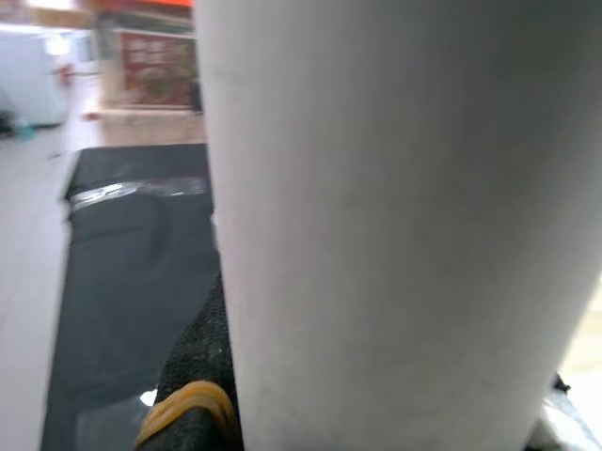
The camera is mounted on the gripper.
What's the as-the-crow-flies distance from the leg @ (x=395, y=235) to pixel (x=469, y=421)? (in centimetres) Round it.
4 cm.
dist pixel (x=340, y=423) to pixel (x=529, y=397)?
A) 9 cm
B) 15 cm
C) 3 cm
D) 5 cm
C) 3 cm
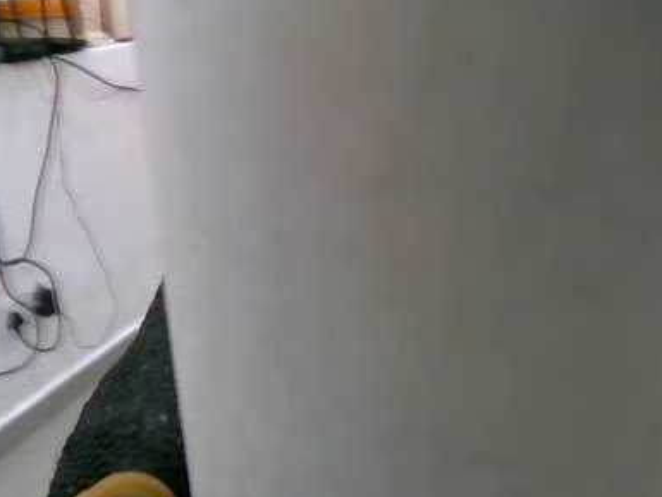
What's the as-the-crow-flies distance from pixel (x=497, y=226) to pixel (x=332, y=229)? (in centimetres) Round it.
1 cm.
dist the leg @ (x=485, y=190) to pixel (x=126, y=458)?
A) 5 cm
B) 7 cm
A) 5 cm
